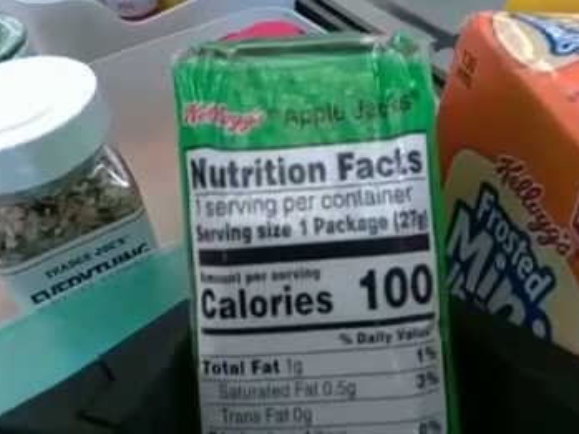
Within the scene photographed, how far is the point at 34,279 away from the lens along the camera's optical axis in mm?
136

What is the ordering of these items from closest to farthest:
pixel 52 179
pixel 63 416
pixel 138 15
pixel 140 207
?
1. pixel 63 416
2. pixel 52 179
3. pixel 140 207
4. pixel 138 15

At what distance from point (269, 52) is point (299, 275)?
32 mm

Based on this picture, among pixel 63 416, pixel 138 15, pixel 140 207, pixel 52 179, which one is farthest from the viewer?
pixel 138 15

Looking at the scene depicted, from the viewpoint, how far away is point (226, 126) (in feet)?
0.25

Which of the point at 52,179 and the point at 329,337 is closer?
the point at 329,337

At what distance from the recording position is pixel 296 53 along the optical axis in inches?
3.06

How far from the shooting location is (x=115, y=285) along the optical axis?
0.14m

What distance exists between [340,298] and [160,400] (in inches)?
1.08

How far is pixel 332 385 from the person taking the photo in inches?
2.94

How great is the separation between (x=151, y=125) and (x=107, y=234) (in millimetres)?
174

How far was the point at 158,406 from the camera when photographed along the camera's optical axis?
69 millimetres

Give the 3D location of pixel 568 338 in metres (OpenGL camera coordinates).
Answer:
(0.042, -0.018, -0.081)

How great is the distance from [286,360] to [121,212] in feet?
0.27

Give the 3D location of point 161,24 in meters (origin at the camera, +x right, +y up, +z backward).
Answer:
(-0.069, 0.104, -0.290)

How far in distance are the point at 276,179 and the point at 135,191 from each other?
0.08 meters

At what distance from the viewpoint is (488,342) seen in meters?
0.08

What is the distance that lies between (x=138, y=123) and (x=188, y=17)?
0.07m

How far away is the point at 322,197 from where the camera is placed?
0.245 feet

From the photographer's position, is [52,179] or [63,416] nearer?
[63,416]

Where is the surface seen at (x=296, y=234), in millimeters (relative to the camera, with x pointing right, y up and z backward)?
(1, -2, -75)

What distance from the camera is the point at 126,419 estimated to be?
59 millimetres
